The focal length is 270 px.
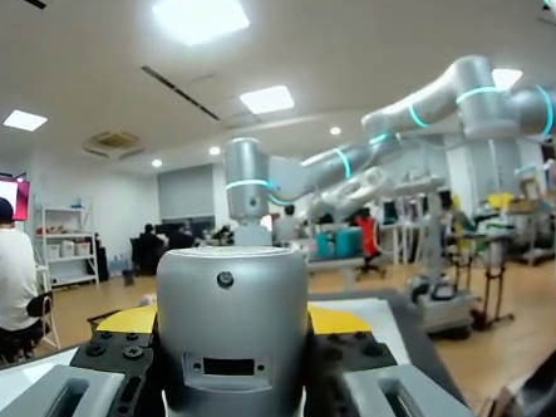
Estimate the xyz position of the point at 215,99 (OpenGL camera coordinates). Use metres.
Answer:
(-0.782, 1.401, -3.156)

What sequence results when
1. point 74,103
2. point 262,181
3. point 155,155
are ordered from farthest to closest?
point 155,155
point 74,103
point 262,181

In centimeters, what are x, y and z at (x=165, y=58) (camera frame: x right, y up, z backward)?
(-105.2, 145.8, -210.6)

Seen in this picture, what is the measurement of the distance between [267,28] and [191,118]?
6.775 feet

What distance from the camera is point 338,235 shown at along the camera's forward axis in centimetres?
166.8

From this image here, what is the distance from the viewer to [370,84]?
10.196ft

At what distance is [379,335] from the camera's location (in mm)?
461

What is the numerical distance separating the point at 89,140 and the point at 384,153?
4.565 m

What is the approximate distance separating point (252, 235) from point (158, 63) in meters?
2.425

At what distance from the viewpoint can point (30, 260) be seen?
3.490 ft

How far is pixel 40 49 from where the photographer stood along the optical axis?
4.359 feet

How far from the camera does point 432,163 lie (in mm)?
4376

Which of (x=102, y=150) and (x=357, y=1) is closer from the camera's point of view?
(x=357, y=1)

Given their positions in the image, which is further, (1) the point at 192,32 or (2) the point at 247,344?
(1) the point at 192,32

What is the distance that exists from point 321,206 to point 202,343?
176.3cm

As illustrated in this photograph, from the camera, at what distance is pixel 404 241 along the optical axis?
14.610ft

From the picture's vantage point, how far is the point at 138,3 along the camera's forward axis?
1.331 meters

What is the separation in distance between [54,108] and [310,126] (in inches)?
154.47

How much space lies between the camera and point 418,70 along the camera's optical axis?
270.6 centimetres

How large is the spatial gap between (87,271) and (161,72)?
159.10 inches

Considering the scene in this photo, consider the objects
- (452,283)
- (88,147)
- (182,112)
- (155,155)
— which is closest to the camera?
(452,283)

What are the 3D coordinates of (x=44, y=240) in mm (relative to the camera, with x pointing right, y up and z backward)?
(-3734, -598, -3065)

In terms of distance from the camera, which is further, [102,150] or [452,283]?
[102,150]
